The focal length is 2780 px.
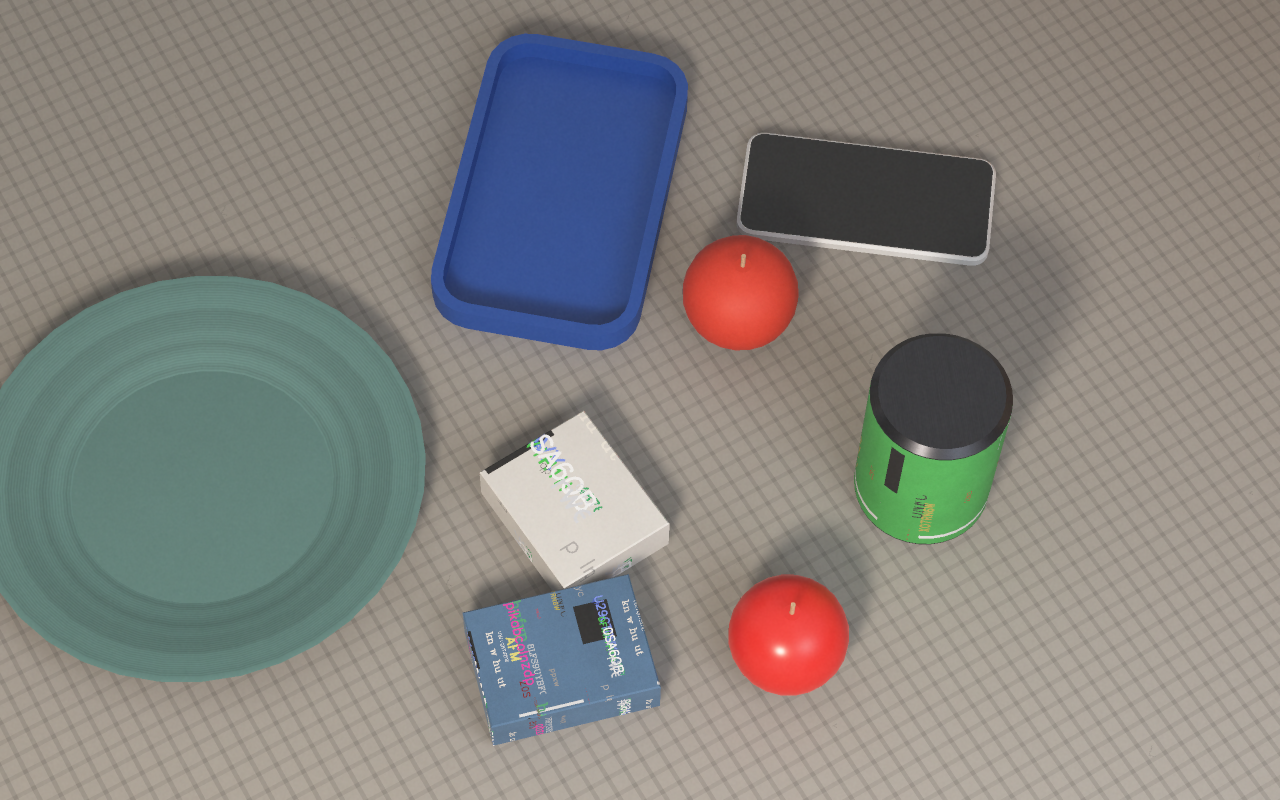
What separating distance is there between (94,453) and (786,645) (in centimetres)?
40.0

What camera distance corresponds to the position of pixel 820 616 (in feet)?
4.68

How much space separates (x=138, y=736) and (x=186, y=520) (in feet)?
0.41

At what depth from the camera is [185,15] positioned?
65.63 inches

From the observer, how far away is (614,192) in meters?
1.61

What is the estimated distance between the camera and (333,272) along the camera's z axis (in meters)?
1.58

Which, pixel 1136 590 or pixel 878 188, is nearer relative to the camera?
pixel 1136 590

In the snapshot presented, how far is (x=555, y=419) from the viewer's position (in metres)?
1.54

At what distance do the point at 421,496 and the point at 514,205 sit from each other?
20.2 centimetres

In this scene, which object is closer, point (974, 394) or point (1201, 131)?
point (974, 394)

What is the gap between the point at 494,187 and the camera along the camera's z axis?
160.9cm

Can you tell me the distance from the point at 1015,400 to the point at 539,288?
0.904ft

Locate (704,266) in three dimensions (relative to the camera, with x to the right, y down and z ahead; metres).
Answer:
(0.035, -0.073, 1.526)

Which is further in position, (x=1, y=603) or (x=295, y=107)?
(x=295, y=107)

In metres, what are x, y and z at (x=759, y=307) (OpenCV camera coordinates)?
(0.065, -0.051, 1.517)

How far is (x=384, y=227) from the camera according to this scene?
1599mm

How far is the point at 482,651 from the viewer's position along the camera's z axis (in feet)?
4.74

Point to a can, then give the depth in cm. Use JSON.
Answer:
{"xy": [932, 437], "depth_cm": 141.5}
